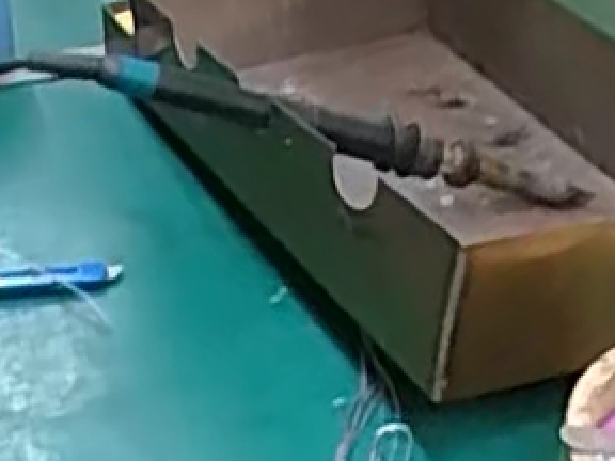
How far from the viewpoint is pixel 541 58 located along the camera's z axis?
2.041 ft

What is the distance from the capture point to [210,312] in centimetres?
53.6

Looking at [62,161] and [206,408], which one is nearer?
[206,408]

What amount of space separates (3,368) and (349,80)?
0.254 meters

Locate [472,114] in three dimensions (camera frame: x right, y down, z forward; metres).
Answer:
(0.078, -0.055, 0.652)

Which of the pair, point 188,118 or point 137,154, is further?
point 137,154

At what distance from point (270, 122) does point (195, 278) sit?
7.5 cm

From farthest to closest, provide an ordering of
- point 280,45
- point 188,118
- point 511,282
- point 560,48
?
point 280,45 → point 560,48 → point 188,118 → point 511,282

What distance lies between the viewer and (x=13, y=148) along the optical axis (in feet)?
2.098

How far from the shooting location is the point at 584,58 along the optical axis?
595mm

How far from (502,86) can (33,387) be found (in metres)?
0.273

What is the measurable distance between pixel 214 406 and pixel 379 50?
0.835 feet

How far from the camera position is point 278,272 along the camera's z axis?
1.852 feet

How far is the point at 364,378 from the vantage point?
0.508 m

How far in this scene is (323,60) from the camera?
0.688 meters

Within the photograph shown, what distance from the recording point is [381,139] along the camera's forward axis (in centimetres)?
54.9

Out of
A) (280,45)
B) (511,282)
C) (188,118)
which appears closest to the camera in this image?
(511,282)

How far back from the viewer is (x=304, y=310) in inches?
21.50

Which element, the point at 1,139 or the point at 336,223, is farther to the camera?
the point at 1,139

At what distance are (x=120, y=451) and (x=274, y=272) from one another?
121mm

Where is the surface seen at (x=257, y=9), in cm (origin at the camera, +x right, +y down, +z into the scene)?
(-2.5, -10.8, 67.7)

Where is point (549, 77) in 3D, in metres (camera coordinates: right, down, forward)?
(0.109, -0.069, 0.623)

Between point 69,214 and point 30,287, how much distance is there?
0.163 ft
